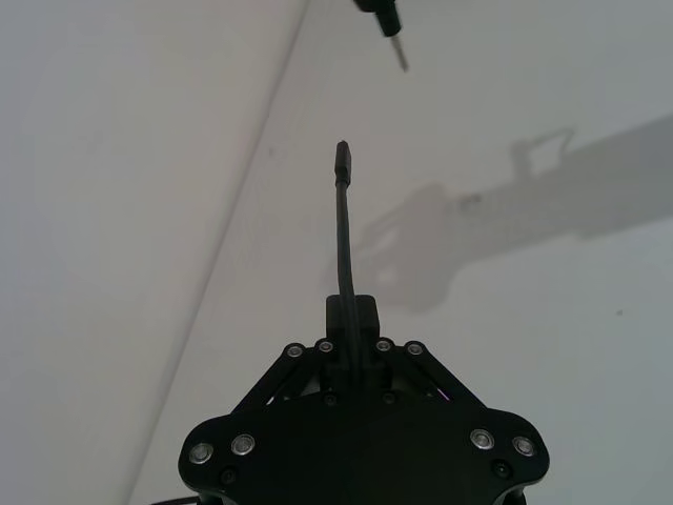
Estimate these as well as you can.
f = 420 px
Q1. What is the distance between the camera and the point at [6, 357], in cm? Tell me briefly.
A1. It's roughly 35.8 cm from the lens.

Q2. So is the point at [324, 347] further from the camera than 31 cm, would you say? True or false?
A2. False

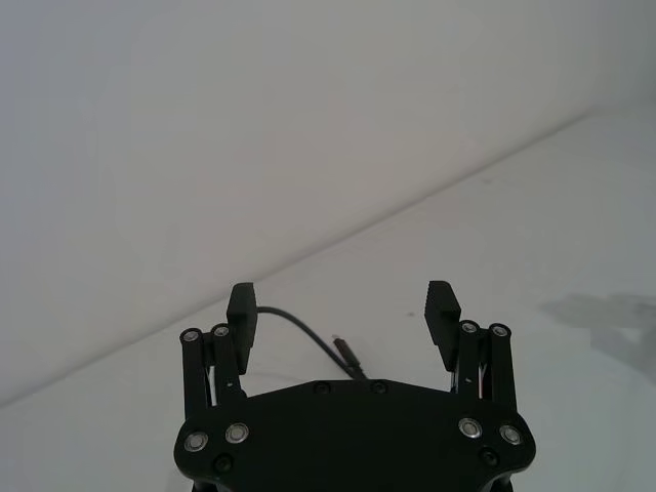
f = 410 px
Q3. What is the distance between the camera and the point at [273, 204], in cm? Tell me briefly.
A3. It's roughly 46.0 cm from the lens.

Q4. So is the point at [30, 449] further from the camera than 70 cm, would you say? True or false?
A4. False

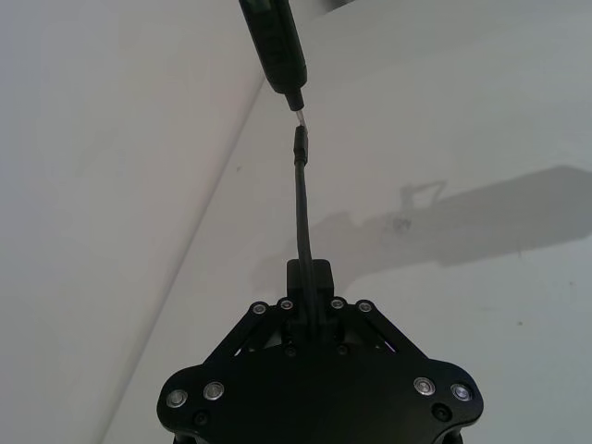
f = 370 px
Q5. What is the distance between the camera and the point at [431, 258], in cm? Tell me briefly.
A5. It's roughly 29.8 cm from the lens.

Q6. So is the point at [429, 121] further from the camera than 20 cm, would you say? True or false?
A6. True

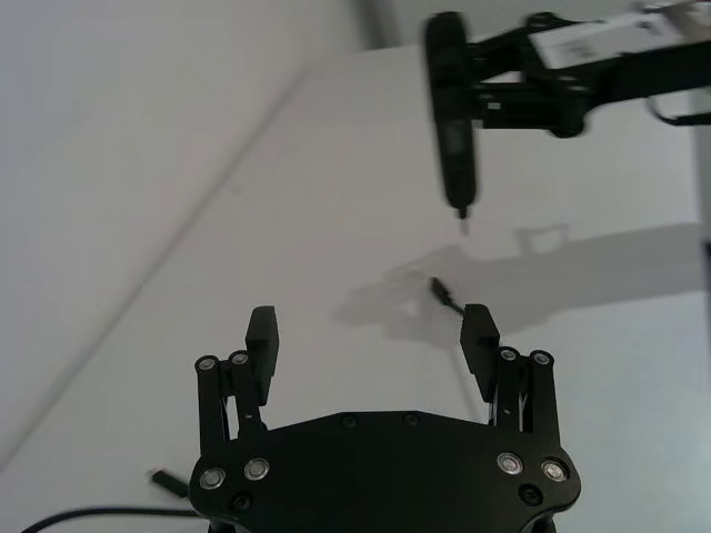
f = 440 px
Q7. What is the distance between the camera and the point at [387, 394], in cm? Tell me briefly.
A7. It's roughly 32.6 cm from the lens.

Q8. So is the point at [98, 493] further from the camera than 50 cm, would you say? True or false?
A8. False

